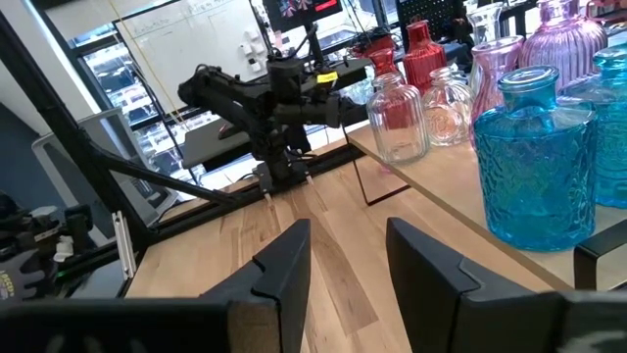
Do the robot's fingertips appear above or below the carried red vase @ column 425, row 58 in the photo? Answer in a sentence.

The robot's fingertips appear below the carried red vase @ column 425, row 58 in the photo.

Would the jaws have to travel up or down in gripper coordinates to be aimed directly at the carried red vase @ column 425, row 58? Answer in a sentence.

Go up.

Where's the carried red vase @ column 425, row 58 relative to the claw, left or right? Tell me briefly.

Right, that's it.

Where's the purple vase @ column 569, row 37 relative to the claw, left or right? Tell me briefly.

Right, that's it.

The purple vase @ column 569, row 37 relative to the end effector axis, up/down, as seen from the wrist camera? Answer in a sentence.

It's 71mm up.

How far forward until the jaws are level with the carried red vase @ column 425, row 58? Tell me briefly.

The carried red vase @ column 425, row 58: 373mm.

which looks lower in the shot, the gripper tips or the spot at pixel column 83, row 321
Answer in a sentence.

The spot at pixel column 83, row 321 is lower in the shot.

